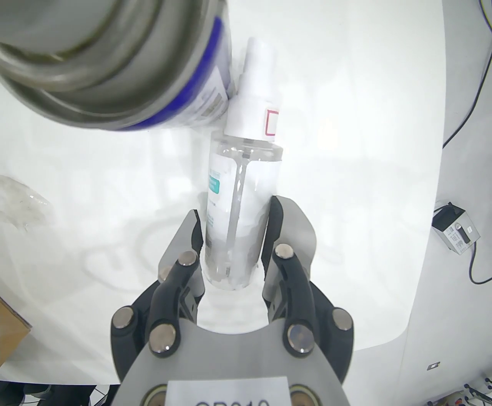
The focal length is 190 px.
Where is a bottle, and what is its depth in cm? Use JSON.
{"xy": [245, 157], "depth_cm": 9.4}
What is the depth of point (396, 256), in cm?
16.9
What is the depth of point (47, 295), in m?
0.19
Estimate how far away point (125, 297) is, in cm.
19.3
